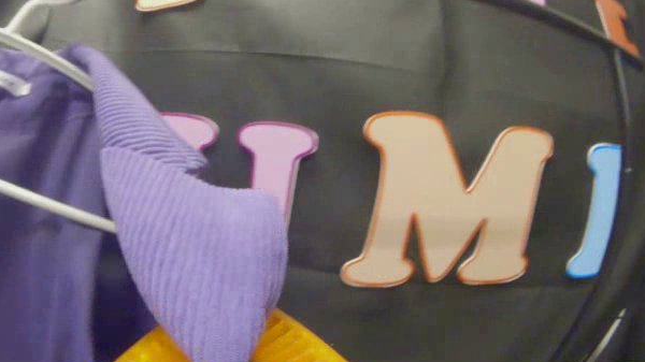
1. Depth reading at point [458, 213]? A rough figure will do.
0.51 meters
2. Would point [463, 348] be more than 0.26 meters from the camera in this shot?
yes
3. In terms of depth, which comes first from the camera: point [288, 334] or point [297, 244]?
point [288, 334]
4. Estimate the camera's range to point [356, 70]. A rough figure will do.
0.53 meters
